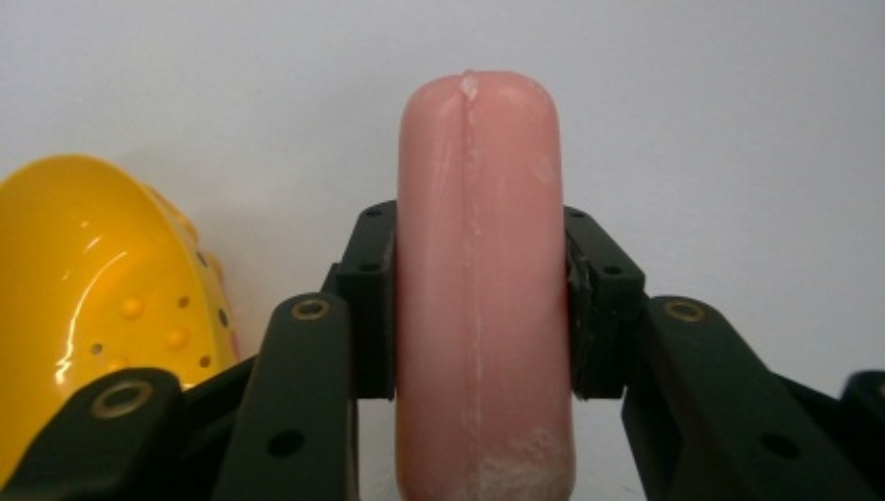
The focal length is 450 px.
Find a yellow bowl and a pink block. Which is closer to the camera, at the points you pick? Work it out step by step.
Yellow bowl: pixel (115, 305), depth ≈ 15.8 cm
Pink block: pixel (483, 391), depth ≈ 7.3 cm
Compare the depths: 7.3 < 15.8
Closer to the camera: pink block
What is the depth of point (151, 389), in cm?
5.9
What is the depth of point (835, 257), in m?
0.197
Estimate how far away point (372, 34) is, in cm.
23.4
